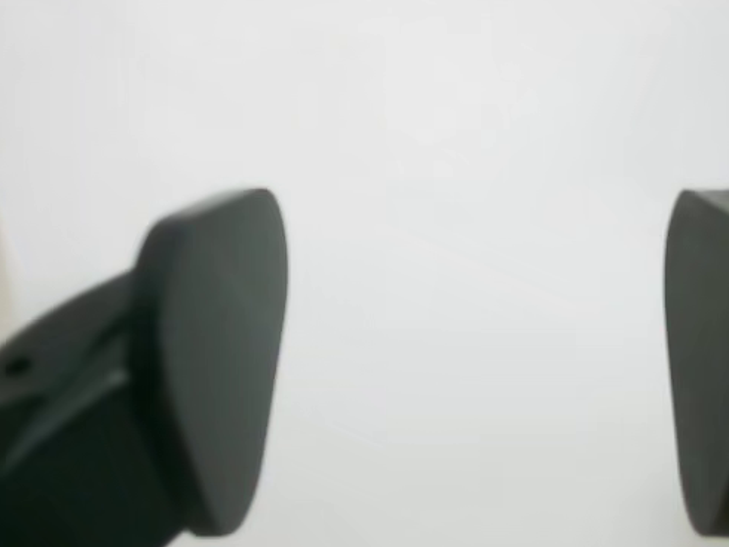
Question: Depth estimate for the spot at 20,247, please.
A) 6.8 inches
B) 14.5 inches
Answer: B)

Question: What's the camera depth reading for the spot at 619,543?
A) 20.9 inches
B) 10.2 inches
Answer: B)

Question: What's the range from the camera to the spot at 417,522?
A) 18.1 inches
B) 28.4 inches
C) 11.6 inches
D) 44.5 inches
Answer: C)

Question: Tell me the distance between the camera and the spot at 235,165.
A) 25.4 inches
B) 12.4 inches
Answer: B)

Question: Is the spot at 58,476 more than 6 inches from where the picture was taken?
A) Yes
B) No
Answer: B)

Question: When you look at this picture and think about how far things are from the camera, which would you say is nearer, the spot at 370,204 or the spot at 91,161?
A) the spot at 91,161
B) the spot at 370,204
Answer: B)

